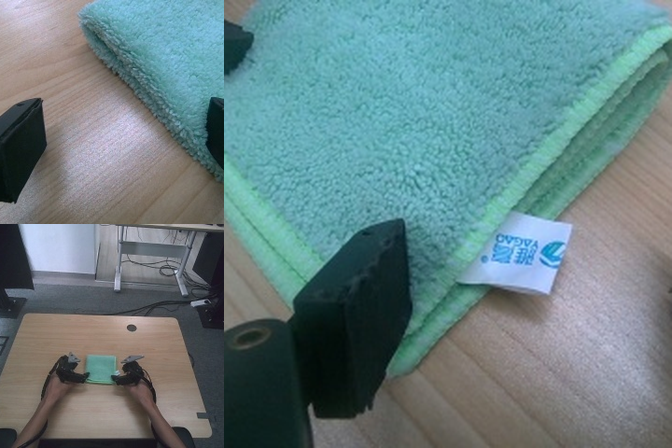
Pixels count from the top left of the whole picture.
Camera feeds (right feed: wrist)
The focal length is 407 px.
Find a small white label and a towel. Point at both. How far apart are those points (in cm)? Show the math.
Small white label: at (519, 253), depth ≈ 8.8 cm
Towel: at (413, 112), depth ≈ 9.9 cm
Difference in the image plane ≈ 4.2 cm
Depth difference = 9.9 - 8.8 = 1.1 cm
Total distance = √(difference in the image plane² + depth difference²) = √(4.2² + 1.1²) = 4.3 cm
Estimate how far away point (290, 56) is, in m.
0.127
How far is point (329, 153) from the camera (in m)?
0.101
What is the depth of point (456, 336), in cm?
10.4
